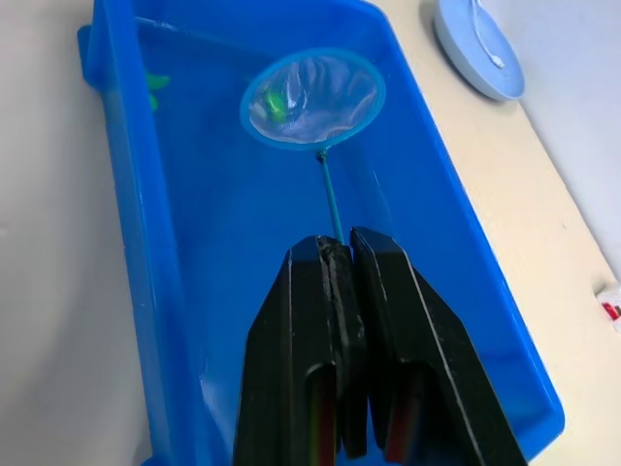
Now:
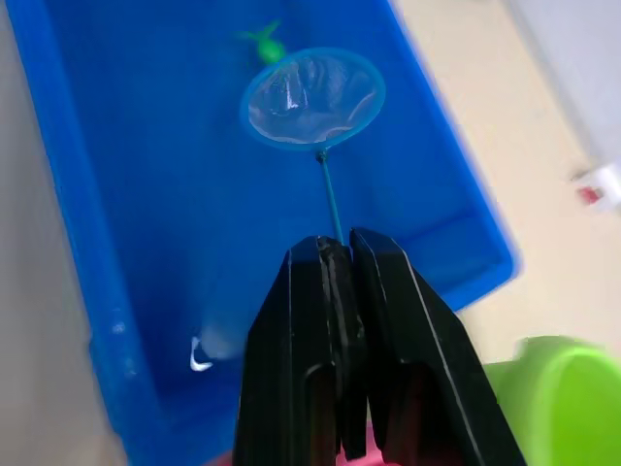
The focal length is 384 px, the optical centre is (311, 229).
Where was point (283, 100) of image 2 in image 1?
moved
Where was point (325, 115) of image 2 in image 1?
moved
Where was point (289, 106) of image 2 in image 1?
moved
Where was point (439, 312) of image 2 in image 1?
on the gripper
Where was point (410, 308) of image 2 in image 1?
on the gripper
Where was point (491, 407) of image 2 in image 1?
on the gripper
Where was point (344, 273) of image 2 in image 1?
on the gripper
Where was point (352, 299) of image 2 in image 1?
on the gripper
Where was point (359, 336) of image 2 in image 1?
on the gripper
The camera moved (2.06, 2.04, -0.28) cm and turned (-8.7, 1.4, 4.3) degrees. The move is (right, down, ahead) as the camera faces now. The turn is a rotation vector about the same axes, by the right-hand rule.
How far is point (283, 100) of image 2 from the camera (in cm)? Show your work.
Same point in image 1: it moved, so can't triangulate
Depth by eye ≈ 20.6 cm
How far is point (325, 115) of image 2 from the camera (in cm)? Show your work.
Same point in image 1: it moved, so can't triangulate
Depth by eye ≈ 20.0 cm
